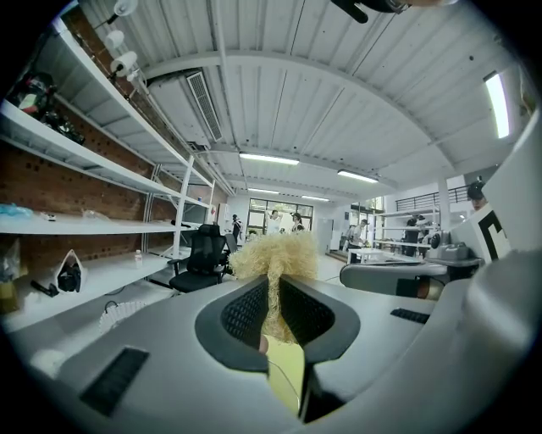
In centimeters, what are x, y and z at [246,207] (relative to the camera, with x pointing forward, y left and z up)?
(508.0, 100.5, 19.7)

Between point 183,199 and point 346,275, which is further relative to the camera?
point 183,199

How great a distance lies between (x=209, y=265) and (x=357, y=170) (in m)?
3.945

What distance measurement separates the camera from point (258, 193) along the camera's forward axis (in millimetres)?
5132

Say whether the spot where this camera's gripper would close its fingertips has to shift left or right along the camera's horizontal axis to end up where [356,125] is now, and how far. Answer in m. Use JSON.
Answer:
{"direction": "right", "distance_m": 1.397}

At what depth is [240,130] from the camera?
7.243 feet

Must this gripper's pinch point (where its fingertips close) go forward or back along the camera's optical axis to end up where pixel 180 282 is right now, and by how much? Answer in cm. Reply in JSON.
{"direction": "forward", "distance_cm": 101.0}

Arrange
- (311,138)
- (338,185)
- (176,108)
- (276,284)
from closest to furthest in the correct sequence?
(276,284) < (176,108) < (311,138) < (338,185)

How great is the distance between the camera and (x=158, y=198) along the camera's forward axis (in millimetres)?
1658

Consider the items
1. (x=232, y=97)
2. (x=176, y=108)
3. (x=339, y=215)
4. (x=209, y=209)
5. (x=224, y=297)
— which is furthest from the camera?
(x=339, y=215)

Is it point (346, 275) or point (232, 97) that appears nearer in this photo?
point (346, 275)

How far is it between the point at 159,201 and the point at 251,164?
8.548ft

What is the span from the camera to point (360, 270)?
0.328ft

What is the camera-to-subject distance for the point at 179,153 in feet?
6.599

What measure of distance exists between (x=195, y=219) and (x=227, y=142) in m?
1.847

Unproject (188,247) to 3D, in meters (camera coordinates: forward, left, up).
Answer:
(2.155, 1.601, -0.674)

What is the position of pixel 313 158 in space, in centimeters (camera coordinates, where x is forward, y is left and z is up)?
(284.0, -100.3, 129.3)

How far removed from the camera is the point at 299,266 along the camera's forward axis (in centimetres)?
10.5

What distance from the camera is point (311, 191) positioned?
15.836 feet

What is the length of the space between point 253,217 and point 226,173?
1.992 m

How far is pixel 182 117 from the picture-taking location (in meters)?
1.375

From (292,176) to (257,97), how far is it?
292.7cm

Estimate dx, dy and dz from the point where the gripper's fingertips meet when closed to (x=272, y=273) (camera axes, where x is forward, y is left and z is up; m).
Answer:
(-0.009, 0.008, 0.002)

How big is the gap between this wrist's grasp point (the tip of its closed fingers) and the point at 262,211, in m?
5.005

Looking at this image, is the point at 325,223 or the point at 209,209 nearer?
the point at 209,209

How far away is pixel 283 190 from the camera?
193.70 inches

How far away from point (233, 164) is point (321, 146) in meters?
2.577
